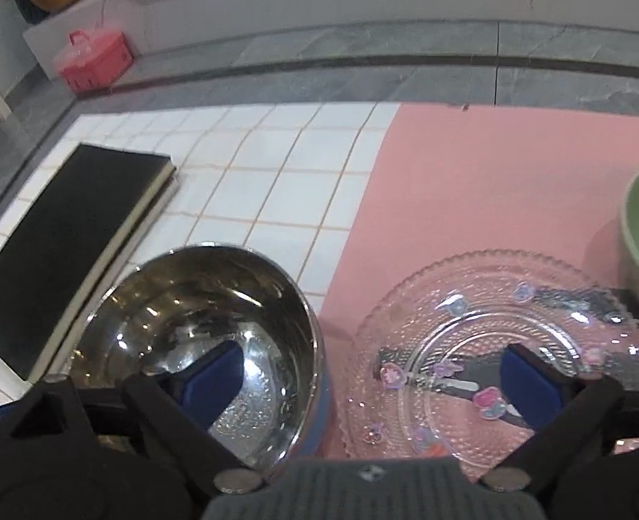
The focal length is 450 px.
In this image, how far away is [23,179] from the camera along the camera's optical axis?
1390mm

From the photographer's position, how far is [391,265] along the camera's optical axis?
26.6 cm

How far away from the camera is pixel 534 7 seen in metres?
1.01

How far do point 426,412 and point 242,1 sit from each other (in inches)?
56.64

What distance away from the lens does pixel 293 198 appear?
1.052 feet

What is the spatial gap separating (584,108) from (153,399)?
40.23 inches

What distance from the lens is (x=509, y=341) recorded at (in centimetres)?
21.4

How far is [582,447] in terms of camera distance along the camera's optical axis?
6.2 centimetres

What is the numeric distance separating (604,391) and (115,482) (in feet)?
0.29

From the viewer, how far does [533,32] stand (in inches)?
40.66

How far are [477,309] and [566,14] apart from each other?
118.8 centimetres

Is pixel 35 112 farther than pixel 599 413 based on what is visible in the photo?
Yes

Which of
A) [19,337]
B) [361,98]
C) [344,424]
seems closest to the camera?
[344,424]

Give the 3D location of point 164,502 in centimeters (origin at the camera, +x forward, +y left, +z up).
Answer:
(5.3, 2.2, -3.2)

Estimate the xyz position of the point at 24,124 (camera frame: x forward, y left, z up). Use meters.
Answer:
(1.705, 1.363, 0.584)

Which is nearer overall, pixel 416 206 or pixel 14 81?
pixel 416 206

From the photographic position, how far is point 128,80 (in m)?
1.52

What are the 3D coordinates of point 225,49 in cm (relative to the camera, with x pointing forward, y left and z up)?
(140.2, 33.0, 69.6)

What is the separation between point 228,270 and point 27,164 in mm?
1683

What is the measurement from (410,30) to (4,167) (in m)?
1.62

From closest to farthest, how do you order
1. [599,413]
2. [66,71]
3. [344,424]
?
1. [599,413]
2. [344,424]
3. [66,71]

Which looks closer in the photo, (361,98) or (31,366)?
(31,366)

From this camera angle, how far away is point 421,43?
3.665 feet
